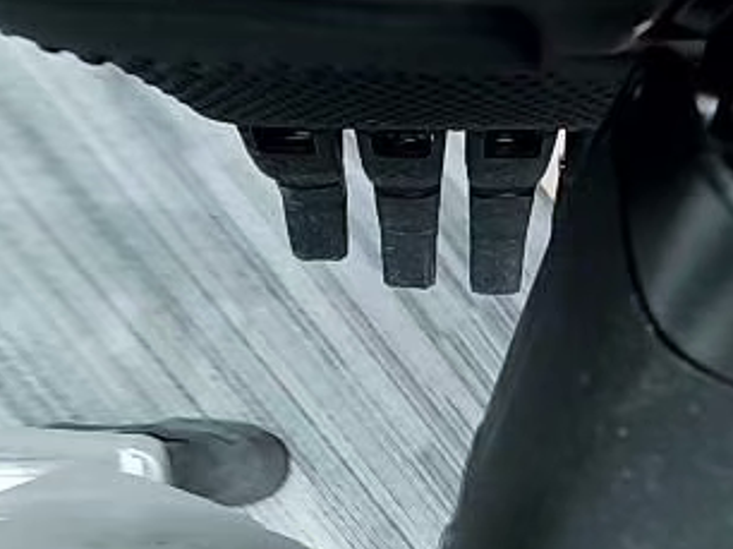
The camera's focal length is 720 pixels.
| the spot at (669,29) depth estimate | 0.061 meters |
| the spot at (501,192) to the spot at (669,29) straight line | 0.087 meters |
| farther one between the spot at (609,334) and the spot at (32,315) | The spot at (32,315) |
| the spot at (32,315) to the spot at (274,495) straight line | 0.228 meters |
| viewer distance to the spot at (219,13) | 0.068 meters |
| farther target (the spot at (501,192), the spot at (303,396)) | The spot at (303,396) |
| measured depth of the spot at (274,495) | 0.614 meters |
| range the spot at (219,13) to the spot at (303,396) | 0.577 meters |
